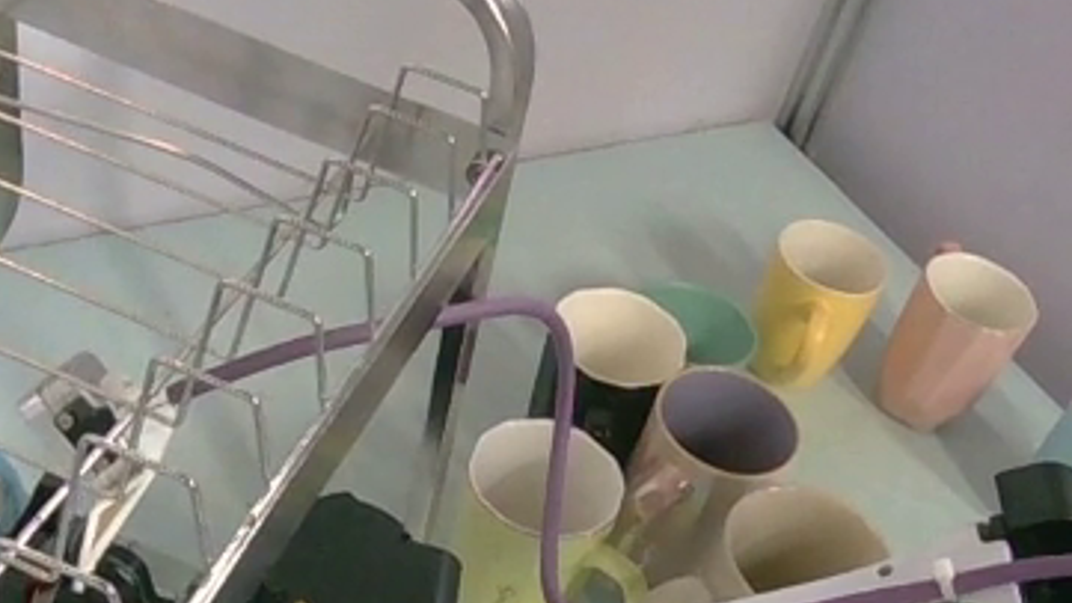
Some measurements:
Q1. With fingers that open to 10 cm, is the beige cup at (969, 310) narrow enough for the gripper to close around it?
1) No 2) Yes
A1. 2

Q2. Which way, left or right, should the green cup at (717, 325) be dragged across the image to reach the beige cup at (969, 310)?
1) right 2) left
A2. 1

